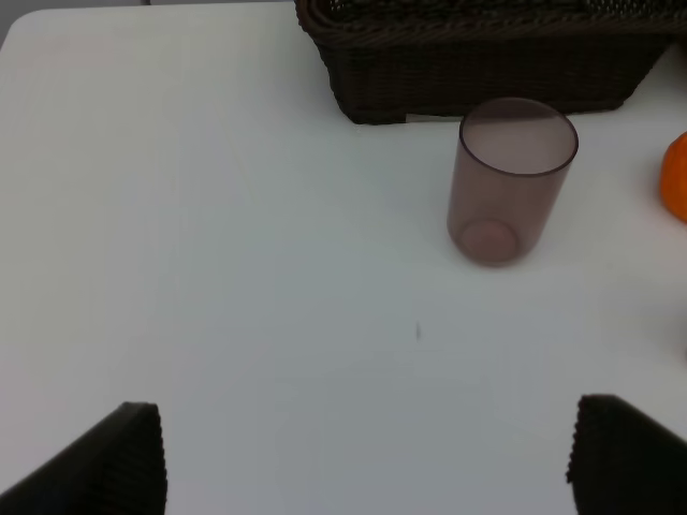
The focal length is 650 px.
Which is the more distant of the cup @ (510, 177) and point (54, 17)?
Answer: Point (54, 17)
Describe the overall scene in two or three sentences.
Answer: A white tabletop fills most of the view, with a translucent mauve cup standing on it and a dark woven basket behind. Part of a round orange object shows at the right edge. Two dark gripper fingers reach in from the bottom corners.
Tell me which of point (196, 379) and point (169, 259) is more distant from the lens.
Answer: Point (169, 259)
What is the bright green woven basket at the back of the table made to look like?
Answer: The woven basket is dark brown, not bright green, and it has a wicker look.
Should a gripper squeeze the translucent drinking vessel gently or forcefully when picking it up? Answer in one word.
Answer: Gently
